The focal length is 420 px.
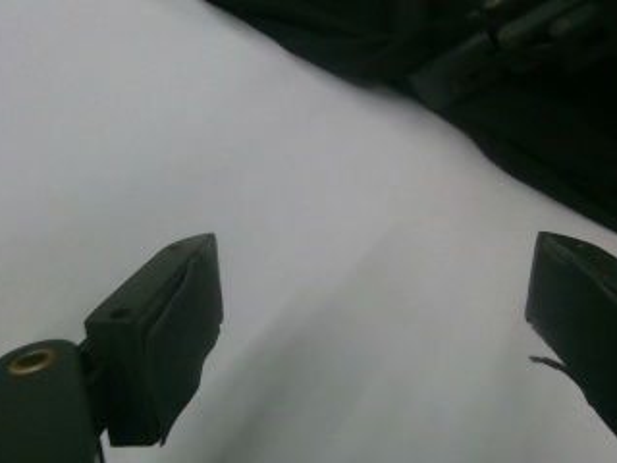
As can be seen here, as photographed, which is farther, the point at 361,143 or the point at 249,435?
the point at 361,143

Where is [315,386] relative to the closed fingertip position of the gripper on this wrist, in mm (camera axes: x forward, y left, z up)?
(17, 14, -40)

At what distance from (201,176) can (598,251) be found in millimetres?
140

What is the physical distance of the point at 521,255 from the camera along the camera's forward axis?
16.5 cm

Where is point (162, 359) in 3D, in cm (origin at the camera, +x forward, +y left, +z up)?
(7.1, 2.4, -2.1)

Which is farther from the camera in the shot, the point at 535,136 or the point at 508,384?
the point at 535,136

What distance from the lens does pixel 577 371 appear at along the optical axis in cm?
7.8

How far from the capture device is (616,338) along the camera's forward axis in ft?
0.224

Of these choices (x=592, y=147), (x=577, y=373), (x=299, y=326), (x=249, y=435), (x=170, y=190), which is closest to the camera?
(x=577, y=373)

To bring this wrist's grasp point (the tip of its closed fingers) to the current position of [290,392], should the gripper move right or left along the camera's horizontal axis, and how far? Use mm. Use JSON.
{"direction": "left", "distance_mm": 22}

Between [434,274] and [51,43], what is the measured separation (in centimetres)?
21.2

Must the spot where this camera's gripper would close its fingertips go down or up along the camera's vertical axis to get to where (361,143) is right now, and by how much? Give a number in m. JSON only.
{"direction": "up", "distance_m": 0.048}

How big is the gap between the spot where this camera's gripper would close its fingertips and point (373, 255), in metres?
0.047

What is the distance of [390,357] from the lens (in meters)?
0.137

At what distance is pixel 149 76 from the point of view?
0.205m

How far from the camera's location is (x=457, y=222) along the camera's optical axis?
6.76 inches

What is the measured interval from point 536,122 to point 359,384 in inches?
6.18

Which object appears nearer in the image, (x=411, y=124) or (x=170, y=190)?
(x=170, y=190)

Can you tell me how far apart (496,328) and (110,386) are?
0.126 m

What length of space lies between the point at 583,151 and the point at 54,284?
23.2 centimetres

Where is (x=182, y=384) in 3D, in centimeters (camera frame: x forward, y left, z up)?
(7.8, 2.3, -2.8)

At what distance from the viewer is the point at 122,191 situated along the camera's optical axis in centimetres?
16.5

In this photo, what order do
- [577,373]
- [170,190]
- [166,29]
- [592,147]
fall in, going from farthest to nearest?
[166,29]
[592,147]
[170,190]
[577,373]

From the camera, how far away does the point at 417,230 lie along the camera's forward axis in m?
0.167

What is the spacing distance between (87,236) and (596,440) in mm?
183

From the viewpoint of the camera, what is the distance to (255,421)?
122mm

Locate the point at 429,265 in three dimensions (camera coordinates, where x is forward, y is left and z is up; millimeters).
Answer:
(158, -46, -13)
